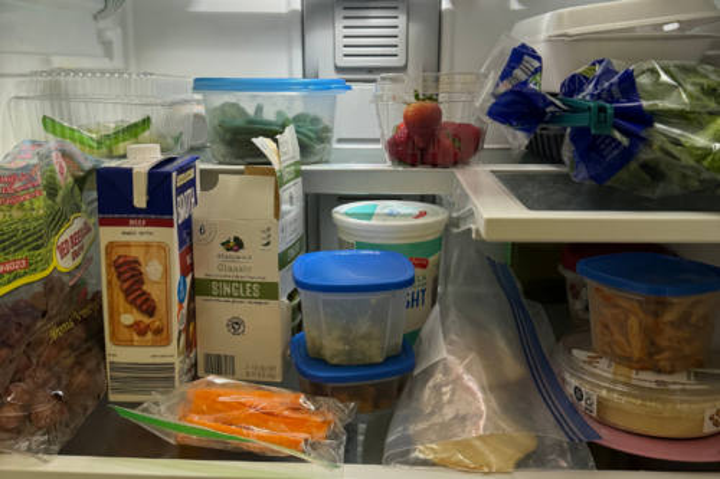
[INFO] estimated depth of the food storage container seen at (x=104, y=110): 88.3 cm
[INFO] depth of the cardboard box seen at (x=248, y=265): 76.6 cm
[INFO] the bag of carrots seen at (x=249, y=419) depth from viewpoint: 70.2 cm
